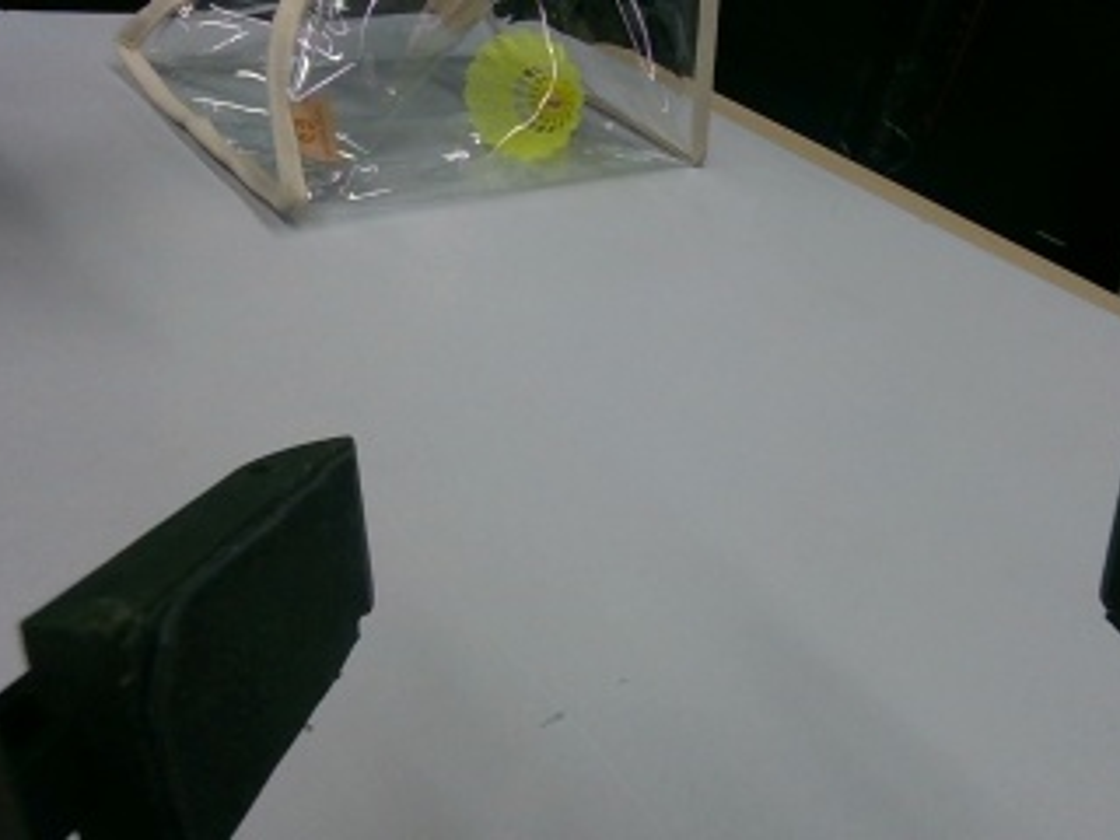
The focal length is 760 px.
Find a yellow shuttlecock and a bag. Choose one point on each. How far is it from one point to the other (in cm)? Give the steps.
Yellow shuttlecock: pixel (526, 96), depth ~ 41.5 cm
Bag: pixel (358, 99), depth ~ 42.5 cm
Offset in the image plane ~ 9.6 cm
Depth offset = 42.5 - 41.5 = 1.0 cm
Total distance = sqrt(offset in the image plane**2 + depth offset**2) = sqrt(9.6**2 + 1.0**2) = 9.7 cm
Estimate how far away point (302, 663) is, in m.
0.07
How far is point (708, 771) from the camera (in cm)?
17.3
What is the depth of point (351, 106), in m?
0.42
